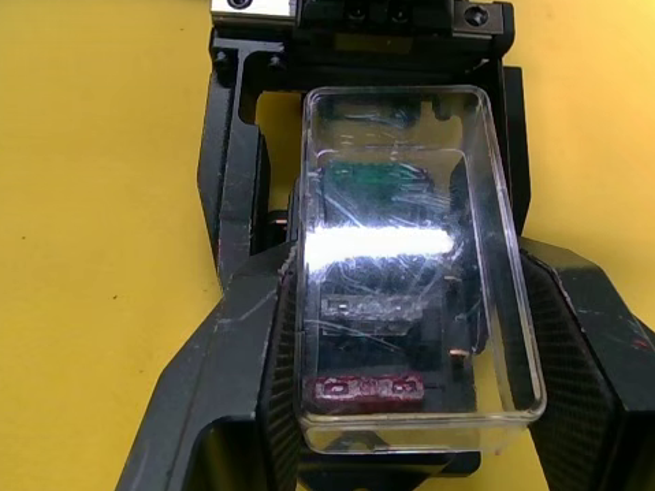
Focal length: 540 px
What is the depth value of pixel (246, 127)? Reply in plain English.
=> 12.6 centimetres from the camera.
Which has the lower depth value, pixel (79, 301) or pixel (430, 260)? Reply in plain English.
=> That would be pixel (430, 260).
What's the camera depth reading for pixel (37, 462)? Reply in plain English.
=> That's 11.6 centimetres.
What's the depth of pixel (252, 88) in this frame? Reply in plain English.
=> Estimated at 13.2 centimetres.
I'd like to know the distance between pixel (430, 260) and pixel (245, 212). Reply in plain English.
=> roughly 4.7 centimetres
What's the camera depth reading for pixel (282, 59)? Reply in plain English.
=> Somewhere near 12.9 centimetres.
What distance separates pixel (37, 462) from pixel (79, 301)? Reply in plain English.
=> It comes to 3.5 centimetres.
